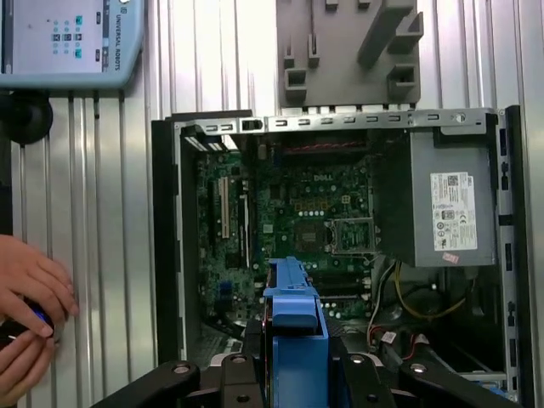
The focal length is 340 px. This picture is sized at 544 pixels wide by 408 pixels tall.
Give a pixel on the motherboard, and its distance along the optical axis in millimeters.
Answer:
(297, 213), 480 millimeters

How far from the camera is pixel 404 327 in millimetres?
446

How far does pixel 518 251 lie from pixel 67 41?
0.629m

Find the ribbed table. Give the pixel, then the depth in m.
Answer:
[111,213], 0.511 m

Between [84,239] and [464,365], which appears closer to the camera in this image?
[464,365]

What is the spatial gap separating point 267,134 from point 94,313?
39.0cm

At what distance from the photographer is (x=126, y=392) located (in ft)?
0.309

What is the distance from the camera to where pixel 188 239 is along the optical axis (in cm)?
37.7

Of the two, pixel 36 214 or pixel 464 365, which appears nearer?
pixel 464 365

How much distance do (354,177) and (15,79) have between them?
0.513m

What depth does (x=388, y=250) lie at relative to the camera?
1.386 feet

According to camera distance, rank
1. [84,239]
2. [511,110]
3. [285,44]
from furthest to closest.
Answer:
[84,239] → [285,44] → [511,110]

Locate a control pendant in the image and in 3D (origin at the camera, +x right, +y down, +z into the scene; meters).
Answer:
[69, 43], at (-0.293, -0.240, 0.487)

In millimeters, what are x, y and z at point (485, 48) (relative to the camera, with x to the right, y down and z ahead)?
(322, -237, 497)

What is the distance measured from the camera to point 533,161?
490mm

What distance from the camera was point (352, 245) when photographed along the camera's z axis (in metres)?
0.475

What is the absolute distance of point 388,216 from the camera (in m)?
0.415

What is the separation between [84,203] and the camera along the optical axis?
512 millimetres

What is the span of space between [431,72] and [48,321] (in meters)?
0.667

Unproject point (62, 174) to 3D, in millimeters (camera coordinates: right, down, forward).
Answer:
(-319, -51, 515)
